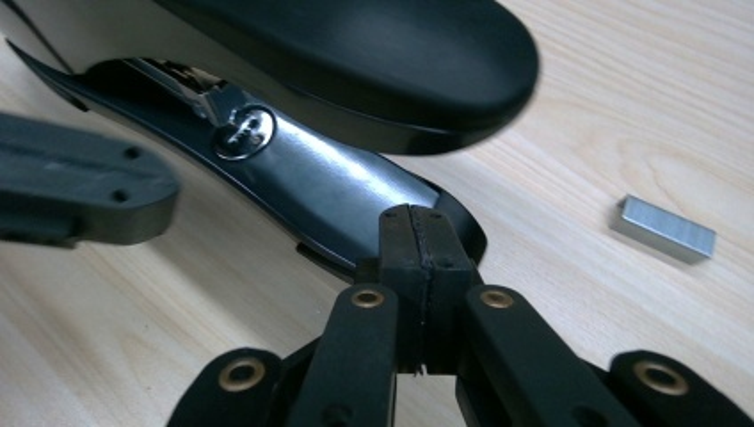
object width the staple strip: 0.014 metres
the staple strip camera distance: 0.149 metres
